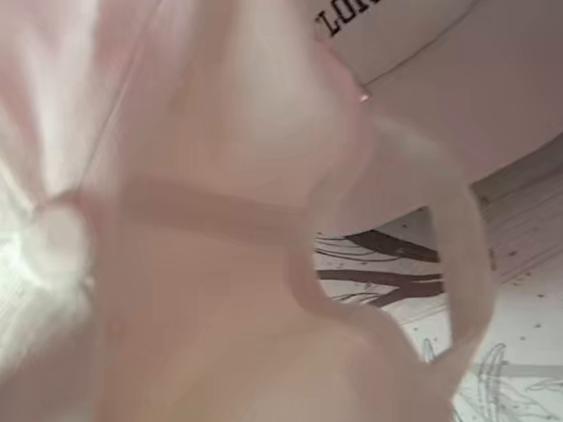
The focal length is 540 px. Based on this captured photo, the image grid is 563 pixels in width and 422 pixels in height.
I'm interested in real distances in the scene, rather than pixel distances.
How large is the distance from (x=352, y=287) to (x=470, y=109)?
0.100 m

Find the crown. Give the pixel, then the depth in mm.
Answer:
(80, 258), 83 mm

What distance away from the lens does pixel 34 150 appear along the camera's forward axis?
0.288ft

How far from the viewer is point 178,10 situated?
0.358ft

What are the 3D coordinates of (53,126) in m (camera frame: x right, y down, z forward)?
(-0.040, -0.014, 0.090)

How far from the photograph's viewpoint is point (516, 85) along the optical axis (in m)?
0.306

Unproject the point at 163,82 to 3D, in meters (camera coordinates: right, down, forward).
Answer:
(-0.023, -0.024, 0.106)

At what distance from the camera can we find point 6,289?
81 mm

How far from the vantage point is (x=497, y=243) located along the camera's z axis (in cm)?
29.5

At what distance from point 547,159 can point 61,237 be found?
10.08 inches

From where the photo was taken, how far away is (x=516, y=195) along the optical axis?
0.297 metres

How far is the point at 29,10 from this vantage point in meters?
0.097

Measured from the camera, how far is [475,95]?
31.3cm
